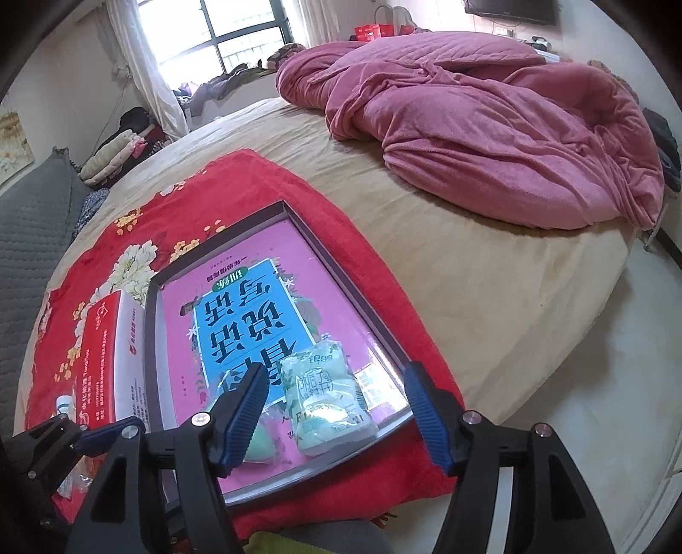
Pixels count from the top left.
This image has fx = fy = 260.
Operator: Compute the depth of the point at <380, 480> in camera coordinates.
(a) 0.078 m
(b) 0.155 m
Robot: b
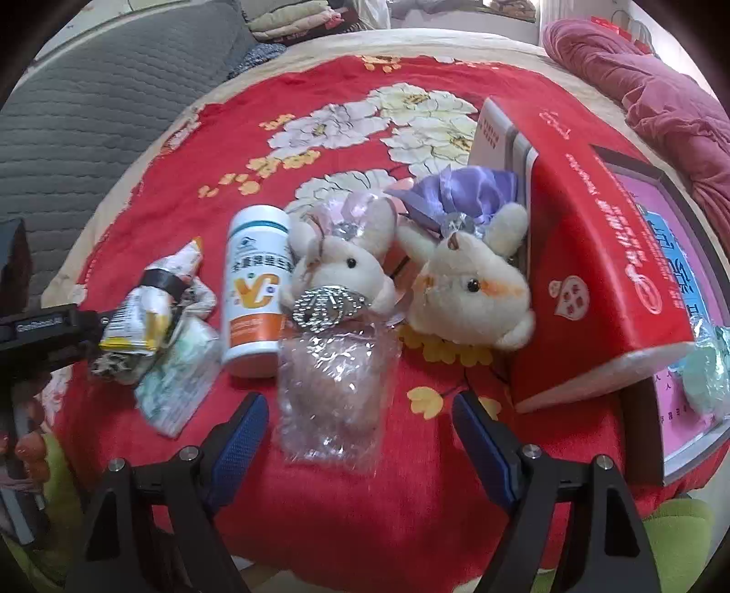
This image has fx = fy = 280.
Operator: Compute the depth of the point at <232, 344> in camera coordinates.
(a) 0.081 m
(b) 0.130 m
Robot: b
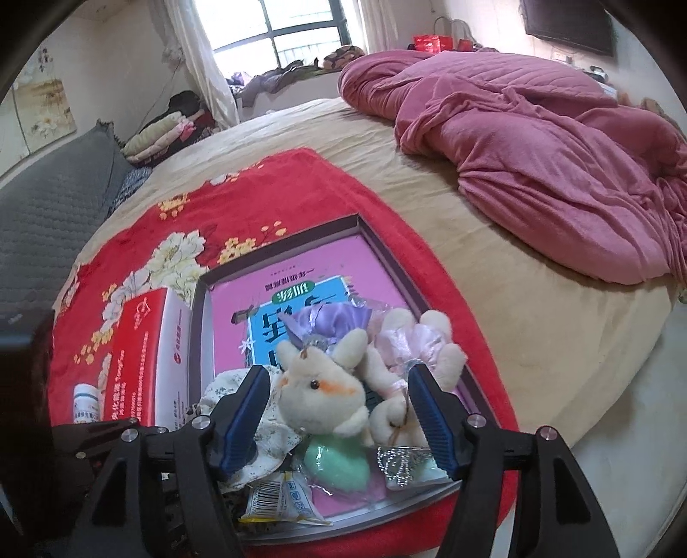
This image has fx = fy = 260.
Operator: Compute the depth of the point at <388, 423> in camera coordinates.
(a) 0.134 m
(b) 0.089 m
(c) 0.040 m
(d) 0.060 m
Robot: a
